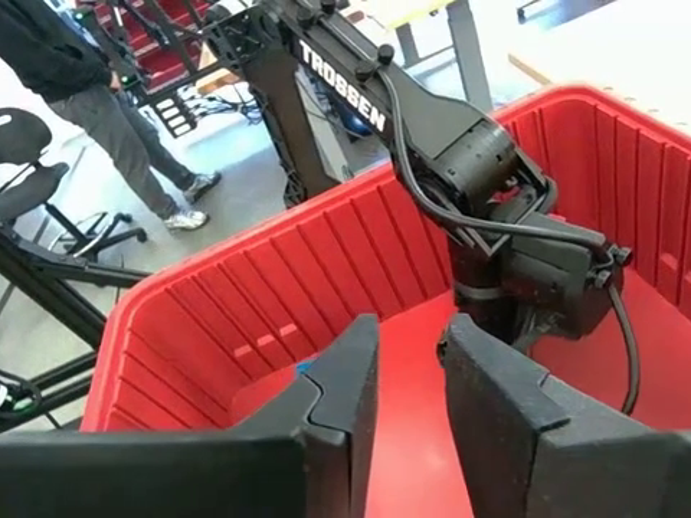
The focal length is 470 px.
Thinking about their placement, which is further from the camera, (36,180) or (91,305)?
(36,180)

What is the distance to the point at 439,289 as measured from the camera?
1.832 feet

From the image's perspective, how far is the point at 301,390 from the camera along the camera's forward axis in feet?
0.231

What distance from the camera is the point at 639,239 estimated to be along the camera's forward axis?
0.457m

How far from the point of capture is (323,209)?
0.459 metres

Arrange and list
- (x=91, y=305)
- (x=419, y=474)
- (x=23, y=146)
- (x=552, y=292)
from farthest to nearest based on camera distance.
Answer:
(x=23, y=146)
(x=91, y=305)
(x=419, y=474)
(x=552, y=292)

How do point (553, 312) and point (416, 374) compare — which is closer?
point (553, 312)

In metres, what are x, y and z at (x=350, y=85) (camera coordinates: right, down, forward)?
(0.004, -0.128, 0.346)

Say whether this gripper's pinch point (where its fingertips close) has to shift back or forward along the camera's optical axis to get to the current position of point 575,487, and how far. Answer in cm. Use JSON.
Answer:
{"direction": "back", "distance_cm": 5.9}

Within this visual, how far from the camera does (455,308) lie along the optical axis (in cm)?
54.4

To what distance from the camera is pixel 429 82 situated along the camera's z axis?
297.2 centimetres

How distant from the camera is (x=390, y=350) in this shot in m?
0.545

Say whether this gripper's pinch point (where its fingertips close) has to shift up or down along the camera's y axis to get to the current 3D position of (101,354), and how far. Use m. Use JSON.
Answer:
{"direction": "down", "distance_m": 0.062}

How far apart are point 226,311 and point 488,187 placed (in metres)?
0.299

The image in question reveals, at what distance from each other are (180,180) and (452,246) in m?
2.794

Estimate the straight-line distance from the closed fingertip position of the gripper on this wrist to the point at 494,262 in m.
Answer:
0.259

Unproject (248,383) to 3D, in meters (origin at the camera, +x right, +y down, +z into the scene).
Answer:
(-0.111, 0.143, 0.547)

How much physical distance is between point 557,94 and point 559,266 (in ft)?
0.800

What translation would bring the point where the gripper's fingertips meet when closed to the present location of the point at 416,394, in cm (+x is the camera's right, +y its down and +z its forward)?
(6.0, 12.8, 39.2)

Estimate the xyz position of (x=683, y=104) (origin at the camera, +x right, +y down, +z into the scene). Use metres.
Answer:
(0.485, -0.223, 0.636)

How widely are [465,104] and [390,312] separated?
0.289m

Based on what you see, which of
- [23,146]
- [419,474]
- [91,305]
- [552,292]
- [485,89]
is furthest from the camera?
[23,146]

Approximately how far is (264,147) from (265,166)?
0.883 ft

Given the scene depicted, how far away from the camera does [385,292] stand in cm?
53.5

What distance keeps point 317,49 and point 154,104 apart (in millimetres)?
2101

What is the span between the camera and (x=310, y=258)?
19.01 inches

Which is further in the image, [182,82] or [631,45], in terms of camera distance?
[182,82]
